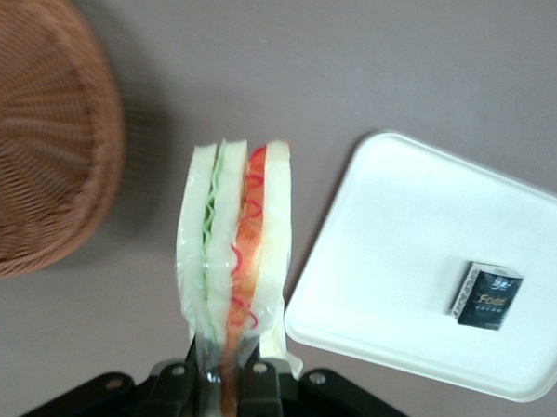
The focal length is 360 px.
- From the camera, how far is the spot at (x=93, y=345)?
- roughly 43 centimetres
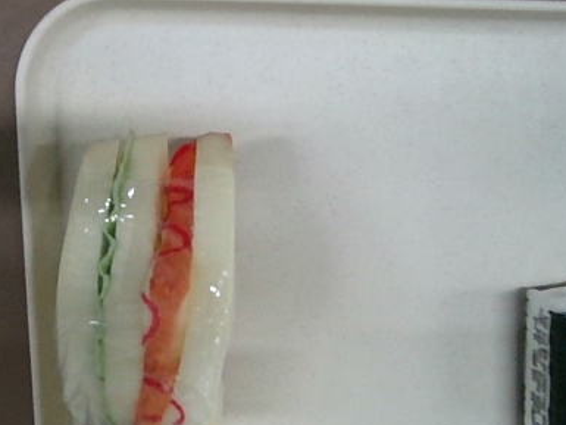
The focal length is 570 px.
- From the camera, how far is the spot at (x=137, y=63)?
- roughly 20 centimetres
